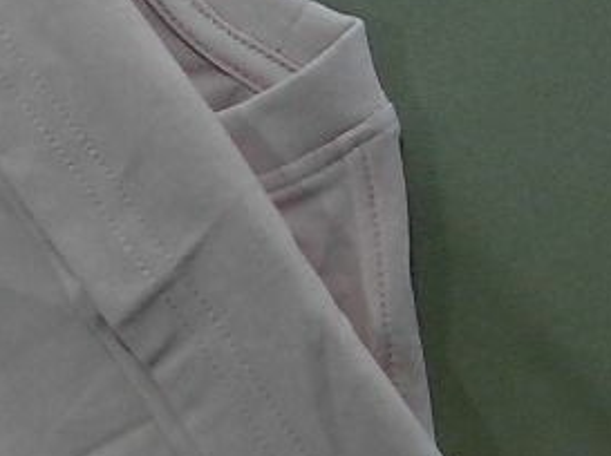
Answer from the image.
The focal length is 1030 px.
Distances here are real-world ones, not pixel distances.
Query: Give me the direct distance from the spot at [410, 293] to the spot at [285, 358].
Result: 29 mm
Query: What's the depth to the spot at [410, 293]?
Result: 215 mm
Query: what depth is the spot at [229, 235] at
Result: 214 mm
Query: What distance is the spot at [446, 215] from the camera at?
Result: 217 mm
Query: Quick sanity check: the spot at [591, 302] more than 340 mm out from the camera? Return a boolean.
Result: false
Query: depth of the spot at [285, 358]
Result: 213 mm
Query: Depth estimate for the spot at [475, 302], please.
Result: 216 mm
